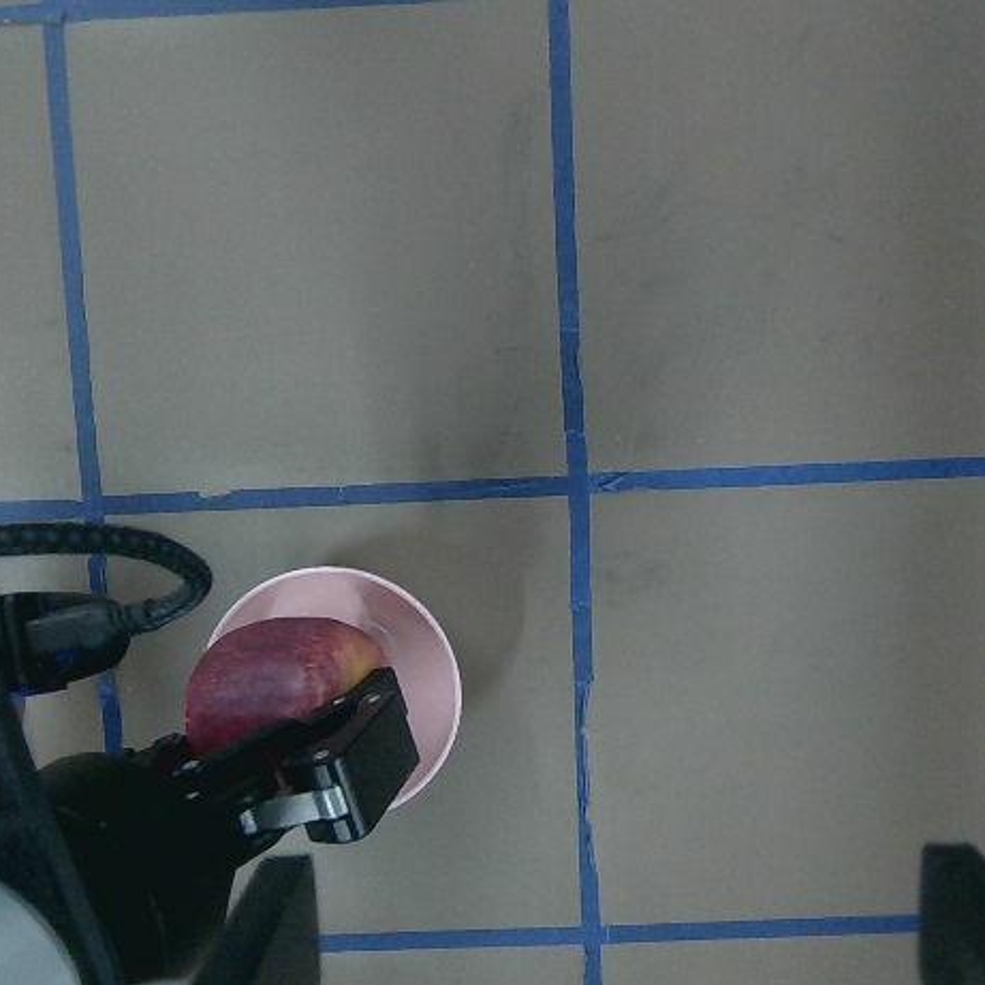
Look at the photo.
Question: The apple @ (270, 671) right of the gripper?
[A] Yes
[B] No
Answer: B

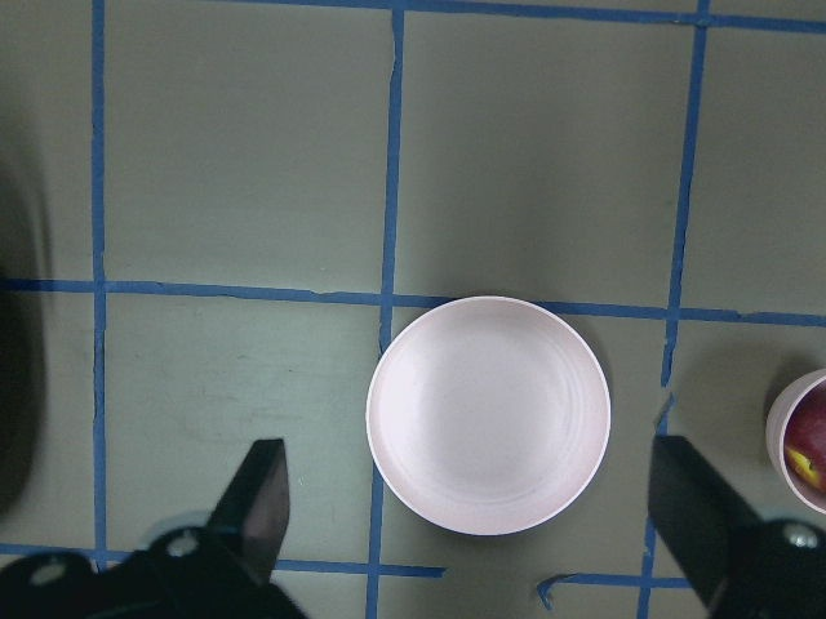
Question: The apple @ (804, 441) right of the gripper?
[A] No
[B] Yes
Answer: B

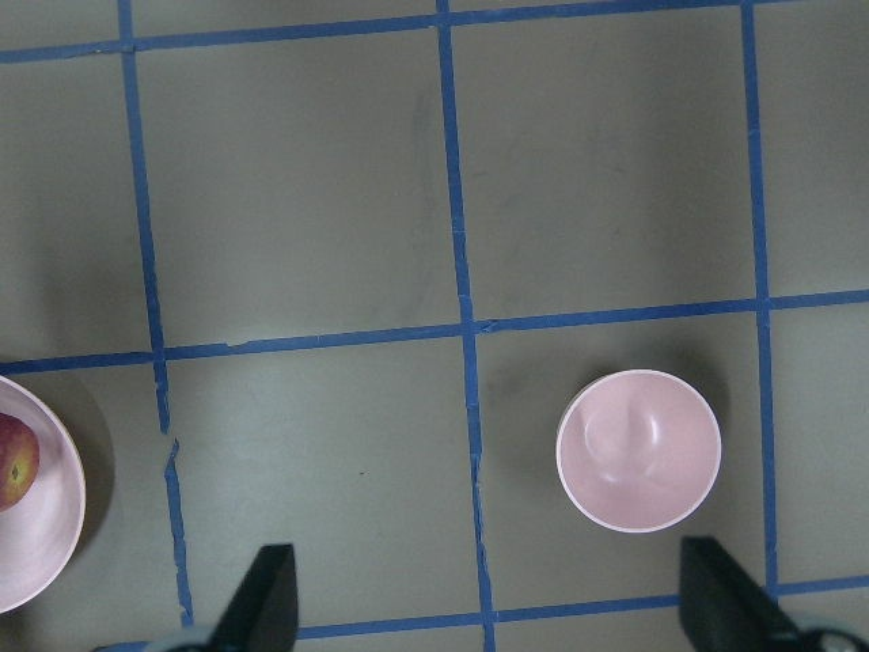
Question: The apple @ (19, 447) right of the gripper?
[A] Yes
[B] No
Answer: B

